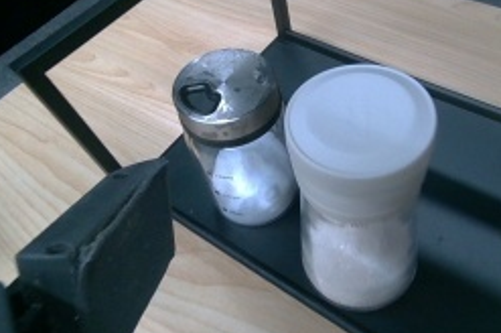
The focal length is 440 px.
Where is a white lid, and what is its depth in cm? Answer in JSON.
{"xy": [362, 116], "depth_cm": 16.0}
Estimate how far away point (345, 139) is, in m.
0.154
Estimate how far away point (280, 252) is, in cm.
27.9
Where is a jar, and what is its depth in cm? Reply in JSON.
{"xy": [226, 98], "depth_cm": 21.7}
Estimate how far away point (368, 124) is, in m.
0.157
